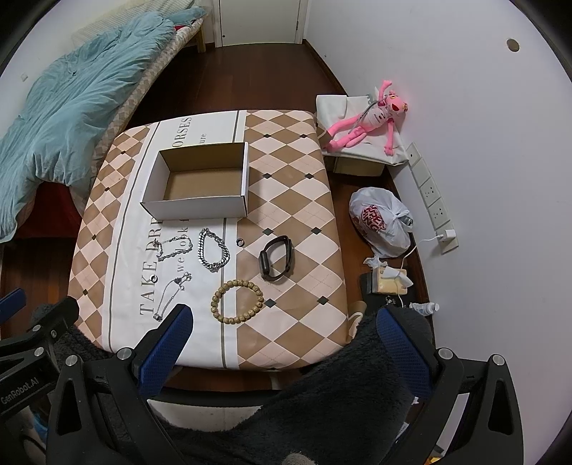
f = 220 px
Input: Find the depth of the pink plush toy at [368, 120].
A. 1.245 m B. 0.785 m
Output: B. 0.785 m
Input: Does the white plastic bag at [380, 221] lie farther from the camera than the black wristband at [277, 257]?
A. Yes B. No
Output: A. Yes
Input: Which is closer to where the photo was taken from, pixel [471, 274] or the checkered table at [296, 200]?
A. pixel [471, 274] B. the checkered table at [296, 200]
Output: B. the checkered table at [296, 200]
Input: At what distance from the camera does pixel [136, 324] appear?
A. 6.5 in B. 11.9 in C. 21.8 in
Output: B. 11.9 in
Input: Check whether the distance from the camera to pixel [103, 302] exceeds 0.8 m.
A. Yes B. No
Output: B. No
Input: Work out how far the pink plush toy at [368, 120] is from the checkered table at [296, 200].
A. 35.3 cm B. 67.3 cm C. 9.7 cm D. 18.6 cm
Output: B. 67.3 cm
